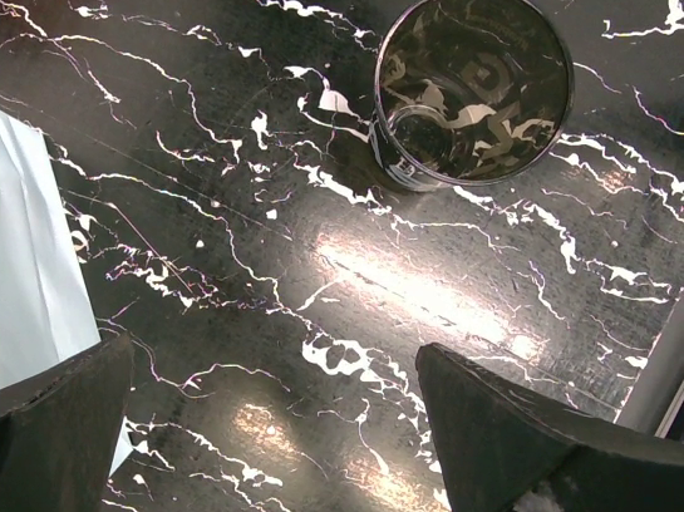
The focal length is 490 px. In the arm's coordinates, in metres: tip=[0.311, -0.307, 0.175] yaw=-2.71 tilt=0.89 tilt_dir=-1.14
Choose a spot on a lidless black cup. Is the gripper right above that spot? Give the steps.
Lidless black cup: at (473, 75)
Going straight down, the gripper lands at: (280, 326)
Error right in the image: about 0.105 m
Error up in the image: about 0.143 m
Image right, in the arm's axes = (cos(yaw), sin(yaw)) = (cos(-2.71), sin(-2.71)) = (-0.908, -0.418)
Image up, in the arm's axes = (-sin(yaw), cos(yaw)) = (0.418, -0.908)
Move = error right * image right + error up * image up = 0.105 * (-0.908, -0.418) + 0.143 * (0.418, -0.908) = (-0.036, -0.174) m
Target = tip + move = (0.311, -0.307) + (-0.036, -0.174) = (0.275, -0.481) m
Length of the move = sqrt((-0.036)^2 + (-0.174)^2) = 0.178 m
Lined up (within 0.02 m)? 0.178 >= 0.02, so no
